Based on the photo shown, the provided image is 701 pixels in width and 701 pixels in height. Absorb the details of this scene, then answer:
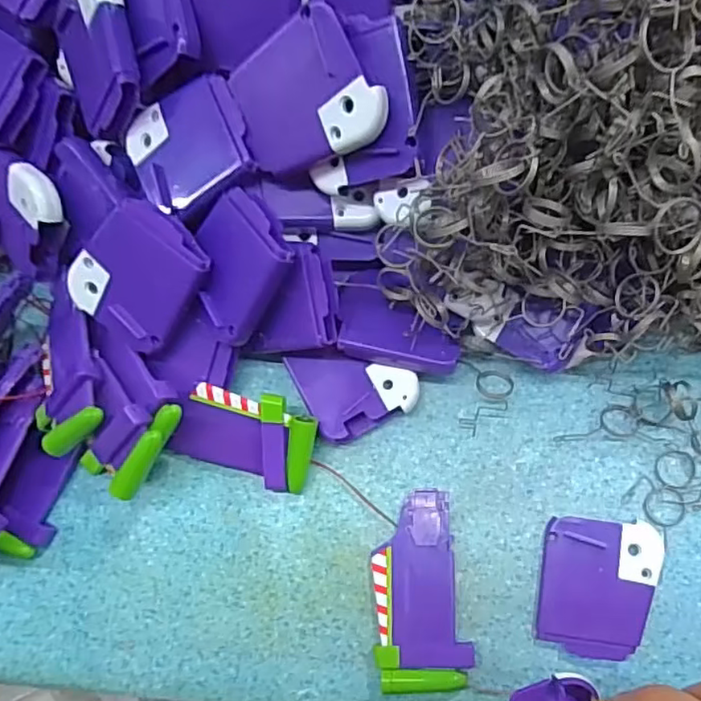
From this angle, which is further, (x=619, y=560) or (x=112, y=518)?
(x=112, y=518)

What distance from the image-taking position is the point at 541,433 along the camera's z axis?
0.284 meters

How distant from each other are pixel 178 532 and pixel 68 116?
201 mm

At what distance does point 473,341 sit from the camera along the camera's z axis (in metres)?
0.287

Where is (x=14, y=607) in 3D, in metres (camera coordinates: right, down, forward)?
(-0.165, 0.128, 0.311)

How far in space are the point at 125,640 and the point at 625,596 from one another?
0.238m

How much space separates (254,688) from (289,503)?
87mm

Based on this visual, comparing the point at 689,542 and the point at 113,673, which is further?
the point at 113,673

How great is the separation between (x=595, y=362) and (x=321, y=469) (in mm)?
144

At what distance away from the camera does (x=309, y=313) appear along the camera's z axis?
284 mm

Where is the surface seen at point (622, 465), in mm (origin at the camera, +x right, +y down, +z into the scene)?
(129, 54, 271)

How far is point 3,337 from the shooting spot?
1.119 feet

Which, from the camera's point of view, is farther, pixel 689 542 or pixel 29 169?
pixel 29 169

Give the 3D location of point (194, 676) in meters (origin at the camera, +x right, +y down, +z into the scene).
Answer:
(-0.074, 0.155, 0.283)

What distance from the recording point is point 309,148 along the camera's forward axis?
0.271 m

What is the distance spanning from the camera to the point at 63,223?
32.3 centimetres

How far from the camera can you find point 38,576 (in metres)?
0.312

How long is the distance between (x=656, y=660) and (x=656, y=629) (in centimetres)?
1.4

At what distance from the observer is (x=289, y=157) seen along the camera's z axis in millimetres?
278

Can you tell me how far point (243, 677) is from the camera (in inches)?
10.93

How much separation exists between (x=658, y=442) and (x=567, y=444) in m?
0.043
